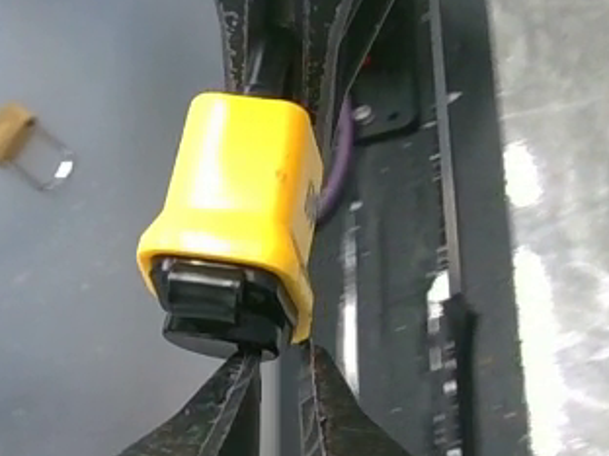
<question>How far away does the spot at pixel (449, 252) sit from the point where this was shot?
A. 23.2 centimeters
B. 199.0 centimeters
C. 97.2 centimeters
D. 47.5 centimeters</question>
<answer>D.</answer>
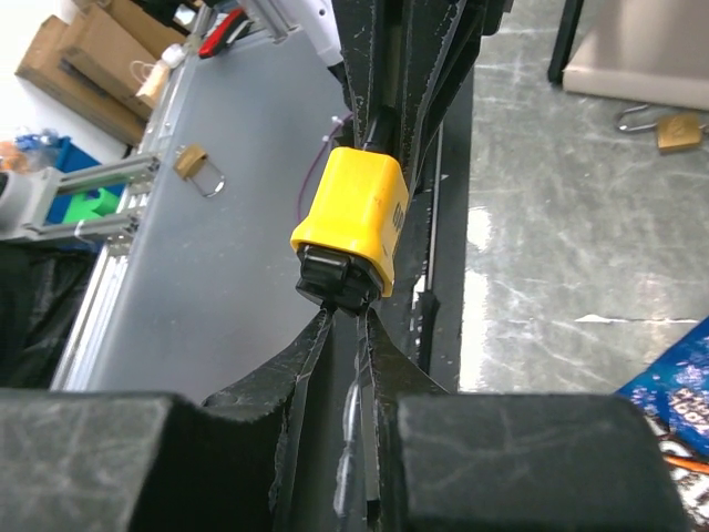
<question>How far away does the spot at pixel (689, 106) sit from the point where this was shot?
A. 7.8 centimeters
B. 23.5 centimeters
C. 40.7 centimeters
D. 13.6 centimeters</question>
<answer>C.</answer>
